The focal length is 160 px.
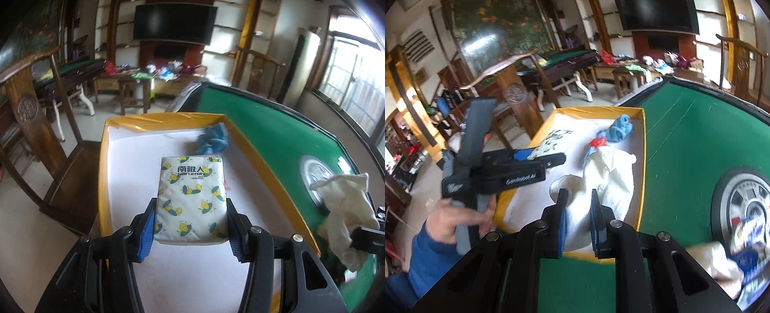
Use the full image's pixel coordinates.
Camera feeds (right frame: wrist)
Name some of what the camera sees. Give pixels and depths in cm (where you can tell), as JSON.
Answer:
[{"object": "blue sock", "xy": [619, 128], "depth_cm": 30.4}, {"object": "white sock", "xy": [599, 184], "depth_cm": 13.1}, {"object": "white cloth", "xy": [717, 263]}]

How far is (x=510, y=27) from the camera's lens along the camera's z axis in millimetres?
1966

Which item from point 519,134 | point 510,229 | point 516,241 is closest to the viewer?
point 516,241

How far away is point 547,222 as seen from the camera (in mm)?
81

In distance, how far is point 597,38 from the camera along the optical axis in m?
2.381

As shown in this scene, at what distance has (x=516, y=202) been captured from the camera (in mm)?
274

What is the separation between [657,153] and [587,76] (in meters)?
2.657

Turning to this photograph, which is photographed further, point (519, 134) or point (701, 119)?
point (519, 134)

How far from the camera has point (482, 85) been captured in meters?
2.133

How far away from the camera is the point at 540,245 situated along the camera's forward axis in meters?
0.069

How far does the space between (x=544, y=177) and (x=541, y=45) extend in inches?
132.42

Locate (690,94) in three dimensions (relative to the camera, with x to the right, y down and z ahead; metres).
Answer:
(0.398, -0.220, 0.421)

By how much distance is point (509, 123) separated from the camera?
7.409 ft

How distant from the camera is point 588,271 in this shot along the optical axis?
18.0 centimetres

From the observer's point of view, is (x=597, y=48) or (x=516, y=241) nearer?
(x=516, y=241)

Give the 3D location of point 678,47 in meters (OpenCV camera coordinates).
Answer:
(1.446, -1.555, 1.484)

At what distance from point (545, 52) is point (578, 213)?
3.430 metres

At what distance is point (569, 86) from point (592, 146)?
8.826ft
